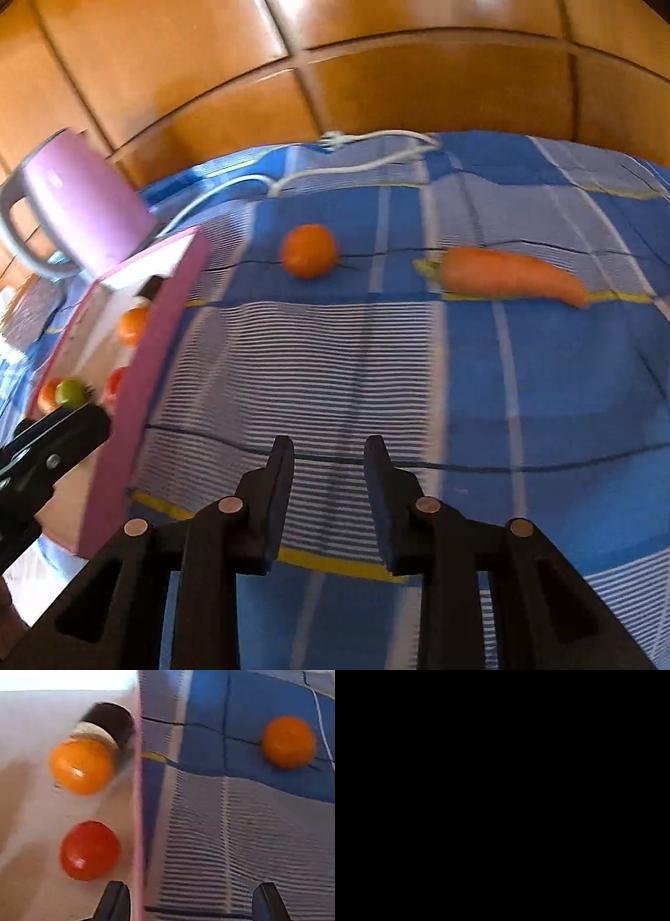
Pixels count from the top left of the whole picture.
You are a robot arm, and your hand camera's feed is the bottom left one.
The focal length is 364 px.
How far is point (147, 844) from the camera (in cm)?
20.1
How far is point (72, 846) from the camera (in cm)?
16.5
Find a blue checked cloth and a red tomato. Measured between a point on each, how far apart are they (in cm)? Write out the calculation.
Blue checked cloth: at (234, 832), depth ≈ 21.8 cm
Red tomato: at (89, 850), depth ≈ 16.5 cm
Difference across the image ≈ 7.4 cm
Depth difference = 21.8 - 16.5 = 5.3 cm
Total distance = sqrt(difference across the image^2 + depth difference^2) = sqrt(7.4^2 + 5.3^2) = 9.1 cm
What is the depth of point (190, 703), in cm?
30.0
